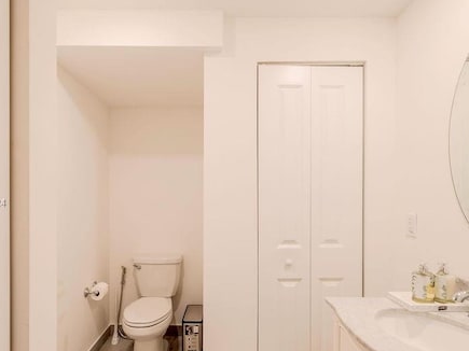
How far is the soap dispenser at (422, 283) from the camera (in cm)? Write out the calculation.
Edges: (422, 264), (422, 302)
Actual size ~ 16.1 cm
Apparent size = 302 - 264 = 38 px
Focal length ~ 290 px
Depth = focal length * actual size / apparent size = 290 * 16.1 / 38 = 122.9 cm
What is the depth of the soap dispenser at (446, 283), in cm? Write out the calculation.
Edges: (443, 263), (443, 303)
Actual size ~ 16.6 cm
Apparent size = 303 - 263 = 40 px
Depth = focal length * actual size / apparent size = 290 * 16.6 / 40 = 120.3 cm
